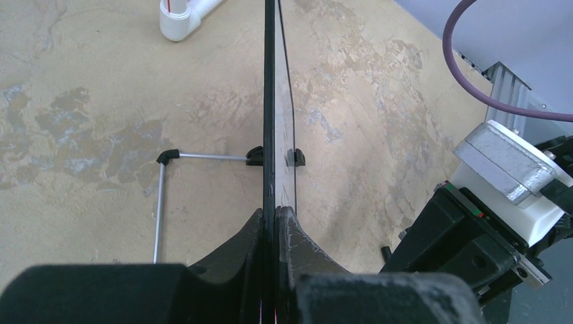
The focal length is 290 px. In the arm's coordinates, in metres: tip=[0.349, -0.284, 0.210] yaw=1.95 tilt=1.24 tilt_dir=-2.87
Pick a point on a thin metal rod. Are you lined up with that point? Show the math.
Thin metal rod: at (161, 165)
Spot straight below the gripper: (228, 248)
Gap right in the picture ≈ -0.080 m
Gap up in the picture ≈ 0.085 m
Picture right, in the arm's axes = (cos(yaw), sin(yaw)) = (cos(1.95), sin(1.95)) = (-0.370, 0.929)
Picture up, in the arm's axes = (-sin(yaw), cos(yaw)) = (-0.929, -0.370)
Move = gap right * picture right + gap up * picture up = -0.080 * (-0.370, 0.929) + 0.085 * (-0.929, -0.370) = (-0.049, -0.106) m
Target = tip + move = (0.349, -0.284) + (-0.049, -0.106) = (0.300, -0.390) m
Length of the move = sqrt((-0.049)^2 + (-0.106)^2) = 0.117 m
Lined up (within 0.02 m)? 0.117 >= 0.02, so no
